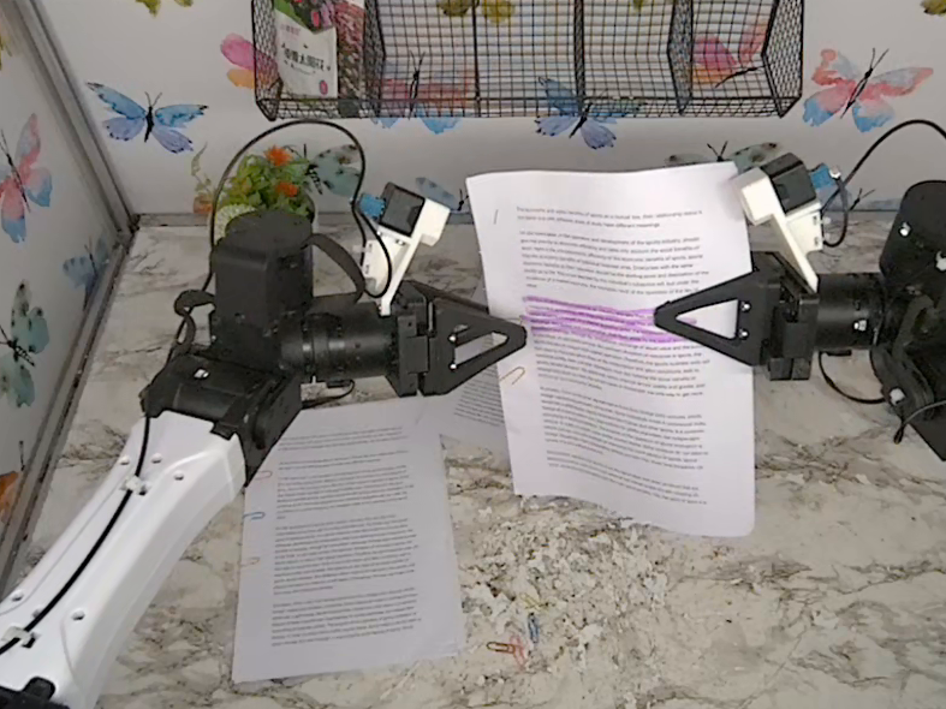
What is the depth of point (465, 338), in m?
0.729
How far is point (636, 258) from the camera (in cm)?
64.9
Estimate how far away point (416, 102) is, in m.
1.133
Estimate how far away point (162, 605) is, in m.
0.902
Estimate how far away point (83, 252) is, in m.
1.198
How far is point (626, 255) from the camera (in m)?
0.650
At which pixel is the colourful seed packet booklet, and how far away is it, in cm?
(308, 6), 91.6 cm
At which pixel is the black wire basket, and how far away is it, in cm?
(445, 19), 100.1 cm
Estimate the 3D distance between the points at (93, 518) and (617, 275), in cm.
37.1
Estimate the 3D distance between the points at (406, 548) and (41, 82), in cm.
68.7
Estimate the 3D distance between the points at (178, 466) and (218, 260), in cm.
13.3
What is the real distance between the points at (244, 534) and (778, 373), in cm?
59.0
